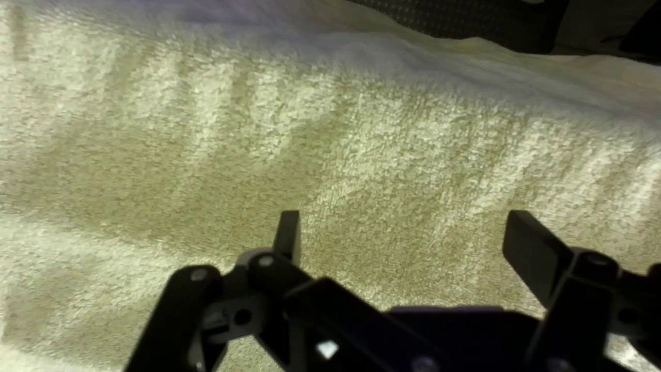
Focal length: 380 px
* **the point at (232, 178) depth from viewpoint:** 0.199 m.
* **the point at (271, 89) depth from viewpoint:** 0.177 m.
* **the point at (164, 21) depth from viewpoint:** 0.181 m.
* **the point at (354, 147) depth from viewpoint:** 0.184 m.
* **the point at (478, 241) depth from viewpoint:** 0.199 m.
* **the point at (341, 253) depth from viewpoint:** 0.208 m.
